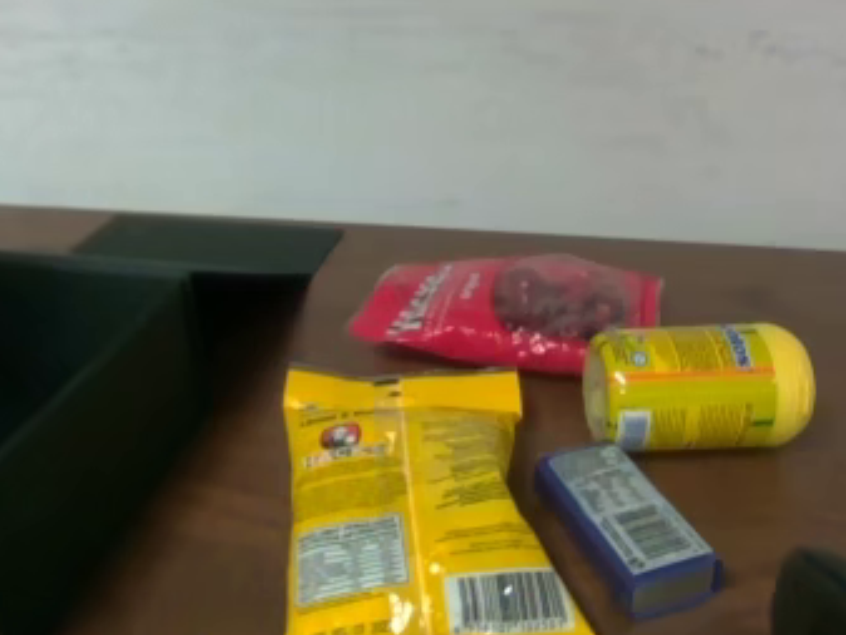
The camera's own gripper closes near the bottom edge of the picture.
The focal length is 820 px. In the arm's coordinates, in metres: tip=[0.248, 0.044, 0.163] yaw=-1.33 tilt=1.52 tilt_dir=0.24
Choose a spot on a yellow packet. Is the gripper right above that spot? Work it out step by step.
Yellow packet: pixel (428, 588)
Spot straight below the gripper: below the image
Error right in the image ≈ 0.011 m
Error up in the image ≈ 0.140 m
Image right, in the arm's axes = (cos(yaw), sin(yaw)) = (cos(-1.33), sin(-1.33)) = (0.238, -0.971)
Image up, in the arm's axes = (-sin(yaw), cos(yaw)) = (0.971, 0.238)
Move = error right × image right + error up × image up = 0.011 × (0.238, -0.971) + 0.140 × (0.971, 0.238) = (0.139, 0.023) m
Target = tip + move = (0.248, 0.044) + (0.139, 0.023) = (0.387, 0.067) m
Distance to move = √(0.139² + 0.023²) = 0.141 m
Lined up (within 0.02 m)? 0.141 ≥ 0.02, so no
